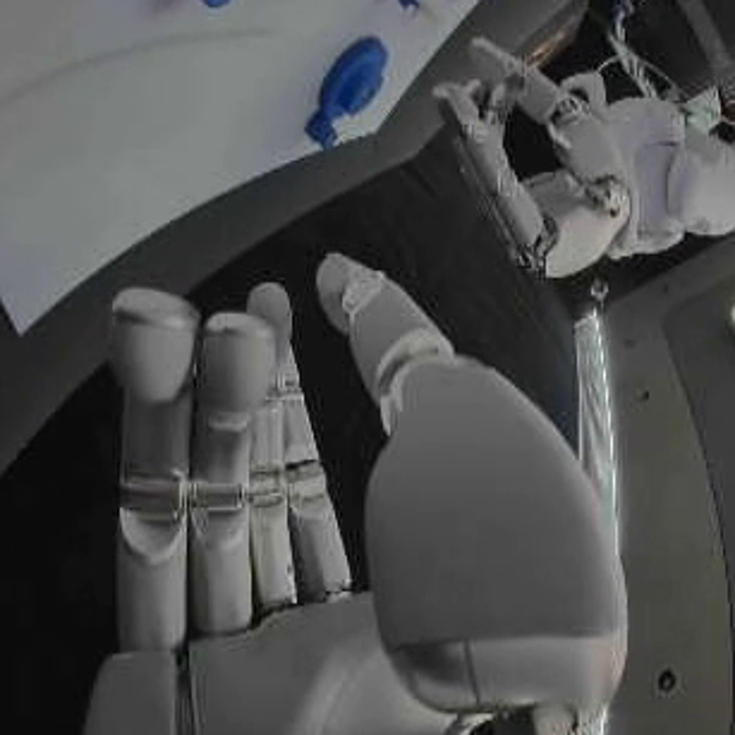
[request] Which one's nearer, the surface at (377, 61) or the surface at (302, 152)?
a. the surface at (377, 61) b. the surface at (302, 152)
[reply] a
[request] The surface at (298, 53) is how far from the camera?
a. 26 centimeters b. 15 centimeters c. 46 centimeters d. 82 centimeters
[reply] b
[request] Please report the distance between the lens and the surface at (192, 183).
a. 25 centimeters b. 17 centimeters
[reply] b
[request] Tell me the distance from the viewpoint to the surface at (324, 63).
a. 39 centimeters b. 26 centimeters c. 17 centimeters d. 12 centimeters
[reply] c
